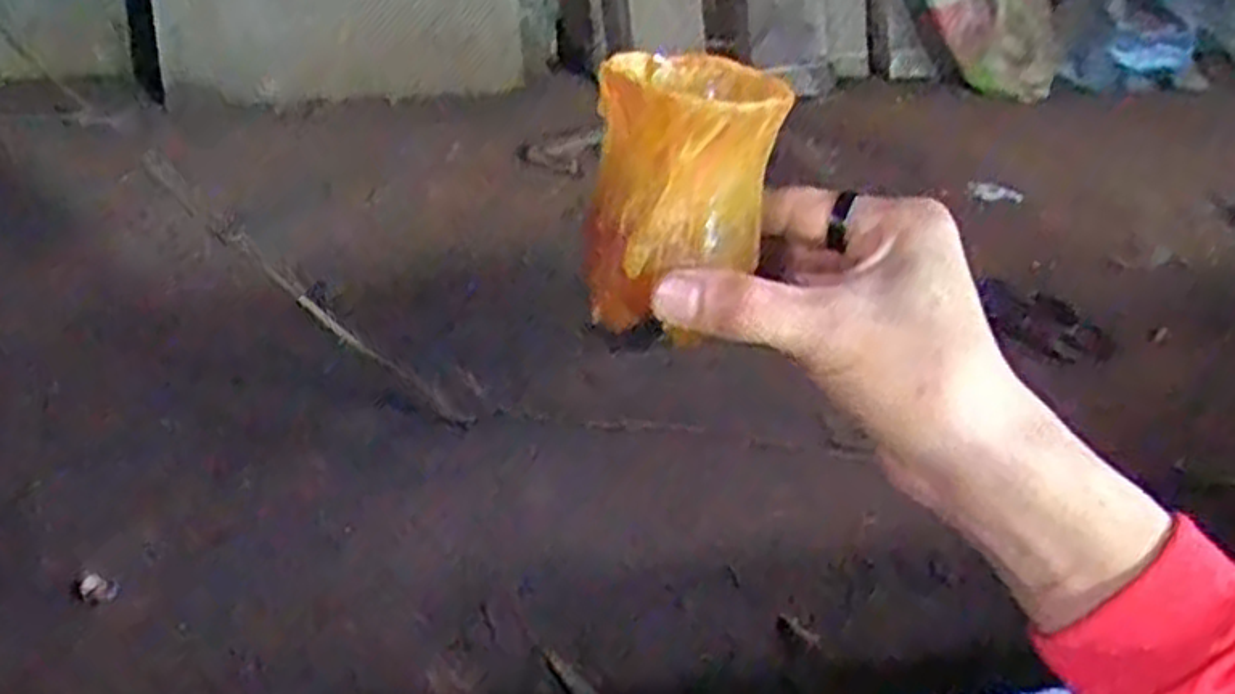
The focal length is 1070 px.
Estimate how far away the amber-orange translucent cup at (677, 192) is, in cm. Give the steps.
Edge pixels: (624, 51), (624, 331)
Real span ~ 9.0 cm
Span in pixels = 331 - 51 = 280 px
Depth = focal length * real span / span in pixels = 1070 * 9.0 / 280 = 34.4 cm
